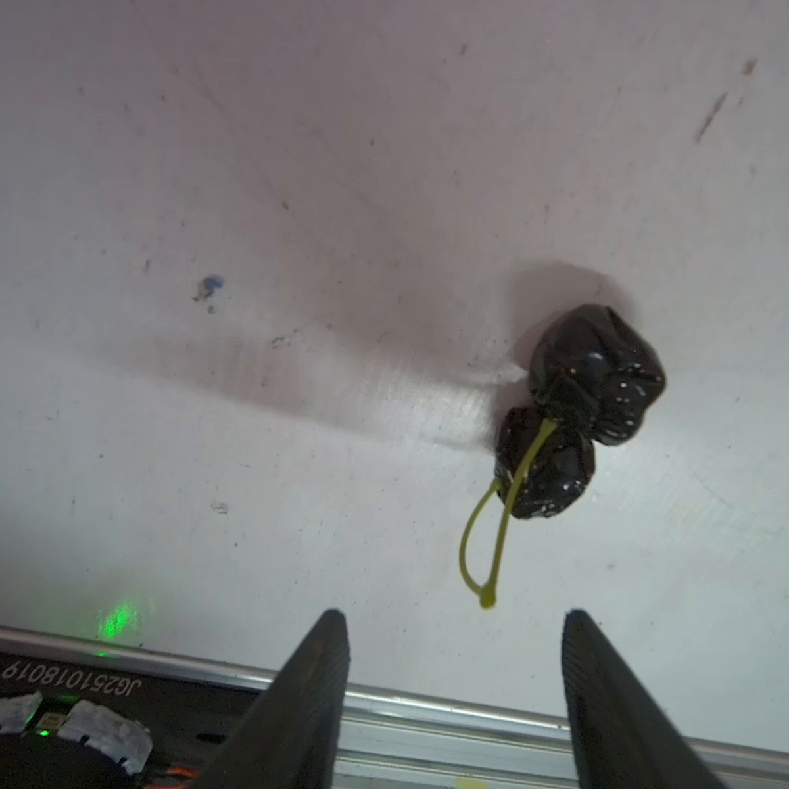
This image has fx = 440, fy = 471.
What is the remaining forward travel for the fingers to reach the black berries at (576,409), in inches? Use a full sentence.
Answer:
Depth-wise, along the approach, the black berries at (576,409) lies in front of the fingers by 1.2 in.
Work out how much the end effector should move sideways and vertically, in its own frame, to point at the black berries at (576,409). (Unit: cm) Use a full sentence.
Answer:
The alignment correction needed for the black berries at (576,409) in the gripper's frame is 3.1 cm to the right and 3.6 cm up.
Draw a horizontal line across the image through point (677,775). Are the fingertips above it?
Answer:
Yes.
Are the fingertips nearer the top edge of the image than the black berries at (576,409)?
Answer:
No.
